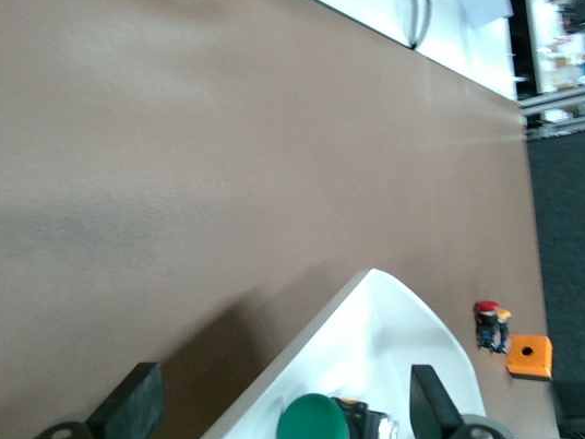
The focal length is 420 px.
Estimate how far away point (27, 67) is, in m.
0.210
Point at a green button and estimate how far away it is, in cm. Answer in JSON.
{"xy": [312, 427], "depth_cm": 21.8}
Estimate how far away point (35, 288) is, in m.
0.204
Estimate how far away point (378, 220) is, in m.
0.486
